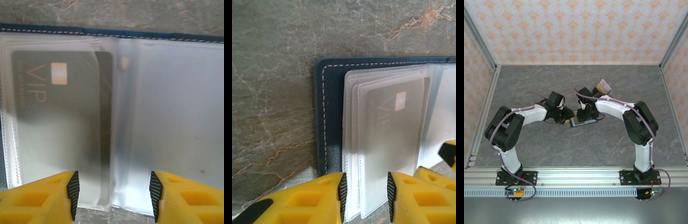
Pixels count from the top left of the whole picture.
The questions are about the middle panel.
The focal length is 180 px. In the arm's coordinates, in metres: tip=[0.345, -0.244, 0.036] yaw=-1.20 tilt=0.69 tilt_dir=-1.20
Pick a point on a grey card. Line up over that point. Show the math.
Grey card: at (397, 125)
Going straight down, the gripper lands at: (351, 165)
Offset right in the image ≈ 0.036 m
Offset up in the image ≈ 0.014 m
Image right, in the arm's axes = (cos(yaw), sin(yaw)) = (cos(-1.20), sin(-1.20)) = (0.362, -0.932)
Image up, in the arm's axes = (-sin(yaw), cos(yaw)) = (0.932, 0.362)
Move = offset right × image right + offset up × image up = 0.036 × (0.362, -0.932) + 0.014 × (0.932, 0.362) = (0.026, -0.028) m
Target = tip + move = (0.345, -0.244) + (0.026, -0.028) = (0.371, -0.272) m
Length of the move = √(0.026² + (-0.028)²) = 0.038 m
Already lined up (within 0.02 m)? 0.038 ≥ 0.02, so no
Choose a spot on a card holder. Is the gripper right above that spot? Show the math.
Card holder: at (321, 117)
Going straight down, the gripper lands at: (351, 165)
Offset right in the image ≈ -0.011 m
Offset up in the image ≈ 0.033 m
Image right, in the arm's axes = (cos(yaw), sin(yaw)) = (cos(-1.20), sin(-1.20)) = (0.362, -0.932)
Image up, in the arm's axes = (-sin(yaw), cos(yaw)) = (0.932, 0.362)
Move = offset right × image right + offset up × image up = -0.011 × (0.362, -0.932) + 0.033 × (0.932, 0.362) = (0.027, 0.022) m
Target = tip + move = (0.345, -0.244) + (0.027, 0.022) = (0.372, -0.222) m
Length of the move = √(0.027² + 0.022²) = 0.035 m
Lined up (within 0.02 m)? 0.035 ≥ 0.02, so no
